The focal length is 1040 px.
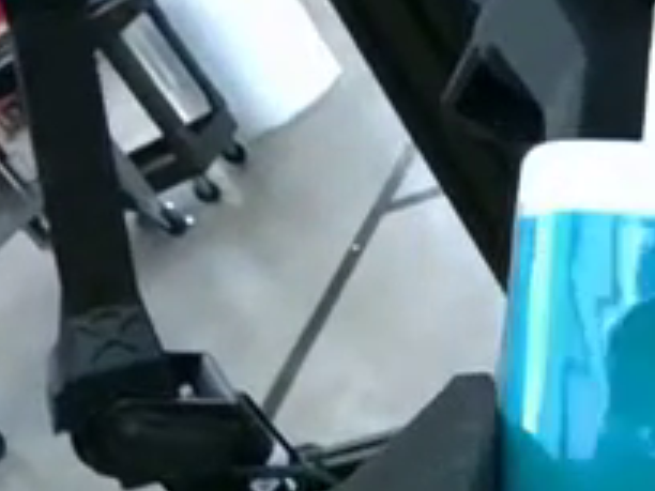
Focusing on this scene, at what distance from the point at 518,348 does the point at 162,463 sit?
1.642 feet

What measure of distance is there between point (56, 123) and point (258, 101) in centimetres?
387.8

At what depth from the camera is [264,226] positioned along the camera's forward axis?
3.660m

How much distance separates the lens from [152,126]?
13.787 ft

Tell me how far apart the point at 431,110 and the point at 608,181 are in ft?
1.042

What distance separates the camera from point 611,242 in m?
0.088

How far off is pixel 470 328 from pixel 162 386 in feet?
6.235

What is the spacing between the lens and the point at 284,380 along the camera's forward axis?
2.690m

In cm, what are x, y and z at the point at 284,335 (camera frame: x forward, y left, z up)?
(288.7, 10.2, -24.1)

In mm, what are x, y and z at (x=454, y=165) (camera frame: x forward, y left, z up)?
(414, -51, 32)

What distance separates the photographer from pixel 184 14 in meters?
4.305

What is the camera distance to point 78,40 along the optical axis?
1.863 ft

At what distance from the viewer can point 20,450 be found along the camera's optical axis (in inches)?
121.57

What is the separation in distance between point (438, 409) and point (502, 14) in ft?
0.283

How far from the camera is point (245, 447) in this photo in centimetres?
59.3

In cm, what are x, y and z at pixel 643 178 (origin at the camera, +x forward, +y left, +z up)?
(8.8, -2.7, 0.6)

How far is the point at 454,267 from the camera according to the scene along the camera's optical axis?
8.888 feet

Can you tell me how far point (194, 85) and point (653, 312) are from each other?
4318 millimetres
